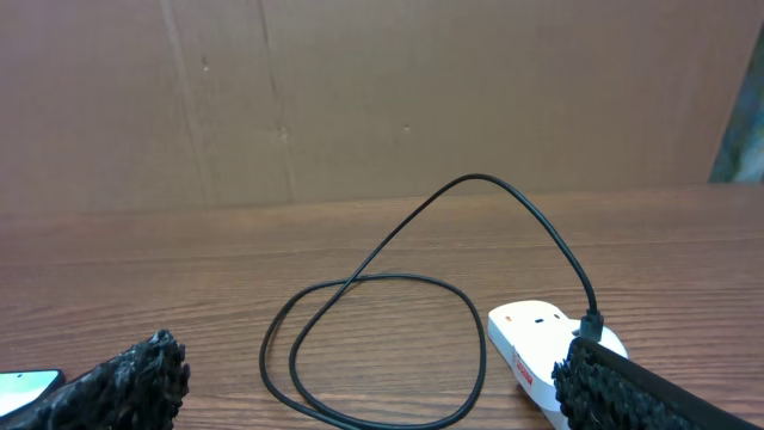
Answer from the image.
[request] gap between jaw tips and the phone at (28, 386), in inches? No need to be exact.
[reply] About 15 in straight-line.
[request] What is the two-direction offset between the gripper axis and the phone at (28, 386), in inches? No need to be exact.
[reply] It's 12 in left and 8 in down in the gripper's frame.
